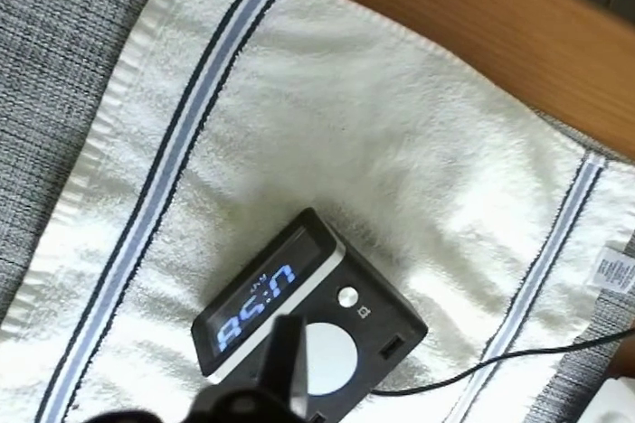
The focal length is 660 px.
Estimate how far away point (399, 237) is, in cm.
39.3
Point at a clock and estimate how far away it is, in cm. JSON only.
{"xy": [323, 314], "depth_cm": 33.3}
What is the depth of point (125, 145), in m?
0.355
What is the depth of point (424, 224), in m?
0.396
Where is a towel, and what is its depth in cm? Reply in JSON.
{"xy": [375, 121], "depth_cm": 37.8}
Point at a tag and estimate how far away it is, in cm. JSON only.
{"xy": [618, 269], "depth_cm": 42.9}
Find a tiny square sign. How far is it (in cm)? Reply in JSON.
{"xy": [363, 312], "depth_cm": 33.7}
